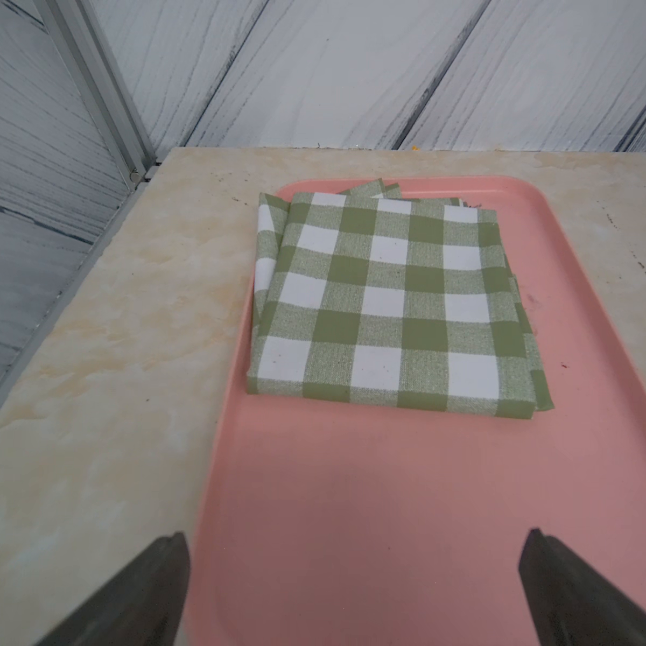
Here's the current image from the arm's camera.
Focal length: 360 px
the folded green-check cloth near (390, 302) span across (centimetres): 15.7
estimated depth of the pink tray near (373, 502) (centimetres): 16.7
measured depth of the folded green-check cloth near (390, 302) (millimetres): 211
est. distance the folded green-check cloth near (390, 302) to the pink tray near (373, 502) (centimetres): 10.1
